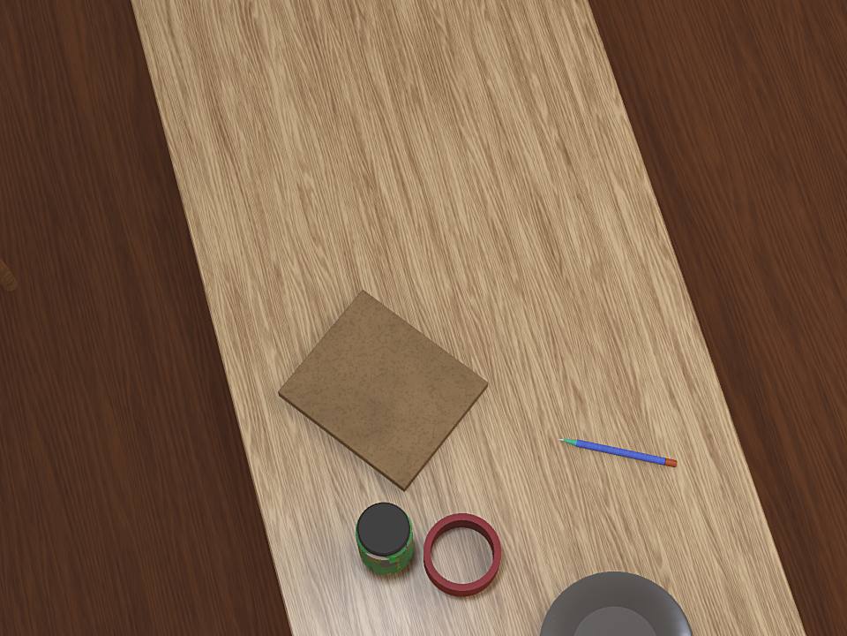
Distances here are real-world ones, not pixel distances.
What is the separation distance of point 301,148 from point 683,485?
0.655 meters

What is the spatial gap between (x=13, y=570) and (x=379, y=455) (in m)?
1.155

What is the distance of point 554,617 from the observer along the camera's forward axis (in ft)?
6.652

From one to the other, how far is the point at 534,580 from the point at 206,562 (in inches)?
42.16

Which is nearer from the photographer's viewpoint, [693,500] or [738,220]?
[693,500]

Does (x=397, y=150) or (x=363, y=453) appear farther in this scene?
(x=397, y=150)

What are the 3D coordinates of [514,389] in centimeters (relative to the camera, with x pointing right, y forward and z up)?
(11.4, 212.8, -9.0)

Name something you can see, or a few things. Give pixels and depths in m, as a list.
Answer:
- pen [622, 452]: 2.094 m
- jar [385, 538]: 1.936 m

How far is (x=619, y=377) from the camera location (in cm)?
213.2

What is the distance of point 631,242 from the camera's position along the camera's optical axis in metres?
2.186

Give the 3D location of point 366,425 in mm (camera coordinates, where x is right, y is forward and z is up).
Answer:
(-70, 2092, -132)

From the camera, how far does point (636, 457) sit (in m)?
2.093

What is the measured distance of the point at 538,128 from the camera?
223.4cm

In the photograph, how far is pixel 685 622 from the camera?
2.023m

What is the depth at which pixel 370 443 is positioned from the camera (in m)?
2.085

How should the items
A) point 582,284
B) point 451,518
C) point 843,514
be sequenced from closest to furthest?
1. point 451,518
2. point 582,284
3. point 843,514

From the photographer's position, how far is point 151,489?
3.027 m

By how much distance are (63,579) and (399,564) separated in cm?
115.7
